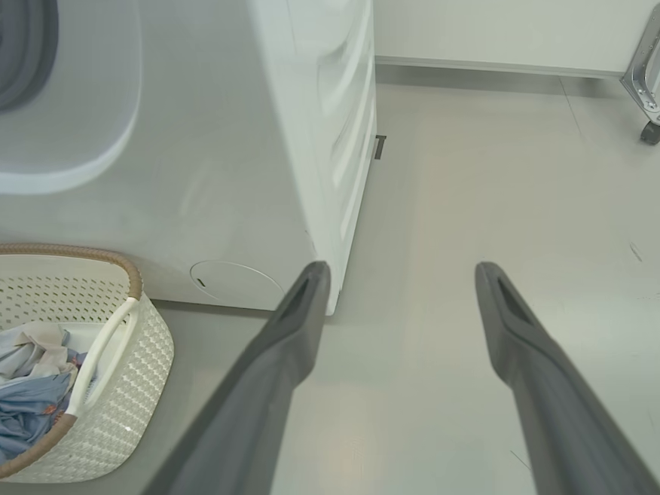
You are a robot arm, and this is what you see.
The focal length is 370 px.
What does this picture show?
It shows a gripper's view of a pale grey floor, with a white appliance with a round door and a cream basket of clothes on the left.
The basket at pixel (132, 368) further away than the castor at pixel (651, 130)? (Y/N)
N
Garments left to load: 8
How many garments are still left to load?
8 garments
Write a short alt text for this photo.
A laundry basket holding clothes sits on the floor by a white front-loading machine, with two gripper fingers in front.
